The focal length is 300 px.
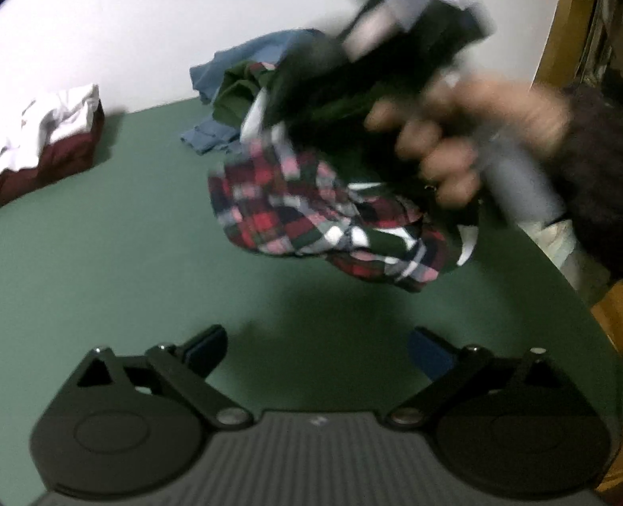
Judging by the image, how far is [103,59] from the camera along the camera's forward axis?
0.363 meters

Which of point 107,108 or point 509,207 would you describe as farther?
point 107,108

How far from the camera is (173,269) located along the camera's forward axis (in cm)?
23.0

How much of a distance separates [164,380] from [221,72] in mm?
492

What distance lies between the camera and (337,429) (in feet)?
0.186

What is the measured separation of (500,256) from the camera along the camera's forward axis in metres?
0.285

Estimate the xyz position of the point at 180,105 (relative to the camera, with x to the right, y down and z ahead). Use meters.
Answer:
(-0.255, -0.285, 0.488)

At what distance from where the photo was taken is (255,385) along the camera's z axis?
6.73 inches

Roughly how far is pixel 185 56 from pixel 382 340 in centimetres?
58.6

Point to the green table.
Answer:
(113, 251)

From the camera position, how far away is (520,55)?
700 mm

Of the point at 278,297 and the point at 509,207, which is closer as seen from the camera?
the point at 509,207

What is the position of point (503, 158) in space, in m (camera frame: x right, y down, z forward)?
(0.087, -0.044, 0.110)

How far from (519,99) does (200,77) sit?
0.491 meters

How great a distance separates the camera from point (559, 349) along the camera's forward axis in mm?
205

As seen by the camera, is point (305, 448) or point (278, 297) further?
point (278, 297)

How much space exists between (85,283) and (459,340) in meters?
0.319

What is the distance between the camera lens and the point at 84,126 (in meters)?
0.303
